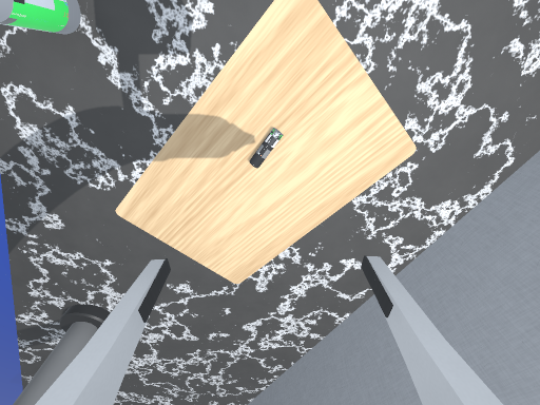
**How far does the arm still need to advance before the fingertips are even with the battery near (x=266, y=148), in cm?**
Roughly 18.2 cm

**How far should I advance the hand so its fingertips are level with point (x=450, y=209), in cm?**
Roughly 20.0 cm

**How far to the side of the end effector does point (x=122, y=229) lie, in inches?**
8.4 in to the left

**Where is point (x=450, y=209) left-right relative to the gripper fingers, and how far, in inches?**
10.7 in to the right

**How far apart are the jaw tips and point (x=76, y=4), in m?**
Roughly 0.283 m

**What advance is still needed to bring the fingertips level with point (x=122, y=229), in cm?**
Roughly 19.8 cm

